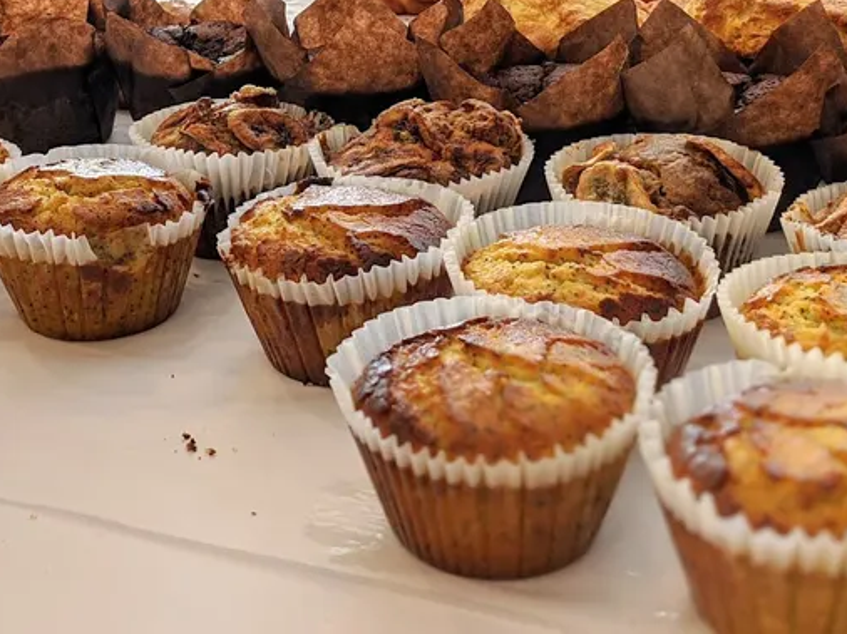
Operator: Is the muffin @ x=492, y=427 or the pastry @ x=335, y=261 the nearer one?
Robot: the muffin
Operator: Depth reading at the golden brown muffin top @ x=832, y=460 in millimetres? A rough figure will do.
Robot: 518 millimetres
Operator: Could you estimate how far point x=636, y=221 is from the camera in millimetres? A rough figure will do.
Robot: 674 millimetres
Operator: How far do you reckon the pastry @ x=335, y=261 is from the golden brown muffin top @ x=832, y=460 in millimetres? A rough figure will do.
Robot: 184 millimetres
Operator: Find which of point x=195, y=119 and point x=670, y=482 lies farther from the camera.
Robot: point x=195, y=119
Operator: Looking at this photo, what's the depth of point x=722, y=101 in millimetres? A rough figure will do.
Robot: 724 millimetres
